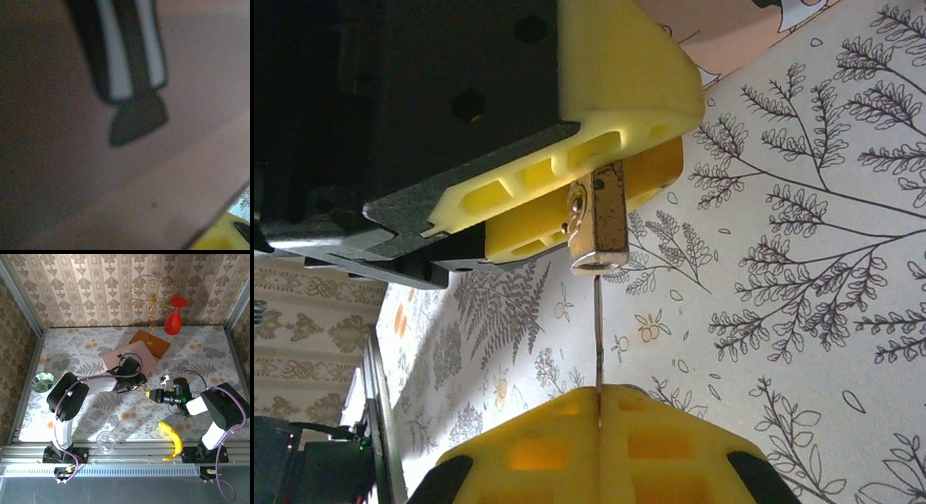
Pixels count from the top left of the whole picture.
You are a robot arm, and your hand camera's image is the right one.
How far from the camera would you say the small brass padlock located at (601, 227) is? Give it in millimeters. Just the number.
87
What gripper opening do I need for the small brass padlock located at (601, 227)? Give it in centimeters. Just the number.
1.3
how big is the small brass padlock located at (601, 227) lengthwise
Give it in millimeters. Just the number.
24
